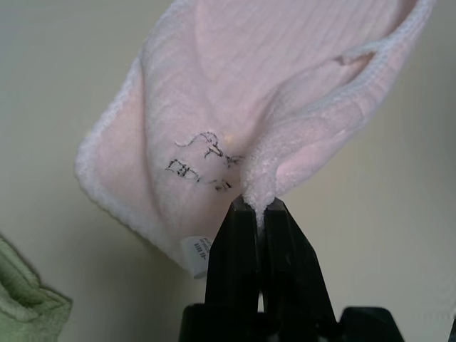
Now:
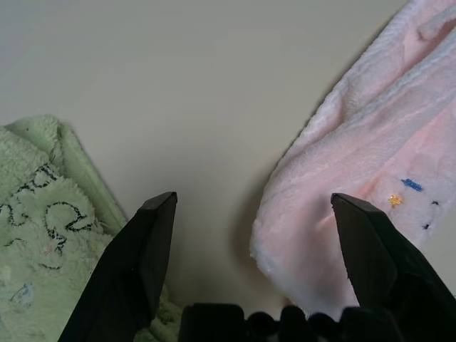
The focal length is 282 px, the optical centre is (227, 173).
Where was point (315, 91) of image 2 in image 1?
hidden
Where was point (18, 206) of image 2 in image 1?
out of view
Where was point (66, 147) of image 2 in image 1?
out of view
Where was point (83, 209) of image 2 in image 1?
out of view
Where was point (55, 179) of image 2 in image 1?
out of view
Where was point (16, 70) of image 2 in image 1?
out of view
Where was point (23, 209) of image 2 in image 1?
out of view
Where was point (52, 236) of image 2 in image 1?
out of view
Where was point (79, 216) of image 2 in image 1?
out of view
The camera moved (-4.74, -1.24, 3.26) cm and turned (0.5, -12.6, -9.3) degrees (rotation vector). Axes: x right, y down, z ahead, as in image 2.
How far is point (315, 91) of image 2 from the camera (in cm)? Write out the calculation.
Same point in image 1: hidden, so can't triangulate
Depth ≈ 21.2 cm
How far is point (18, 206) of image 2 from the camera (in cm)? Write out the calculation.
Same point in image 1: out of view, so can't triangulate
Depth ≈ 13.7 cm
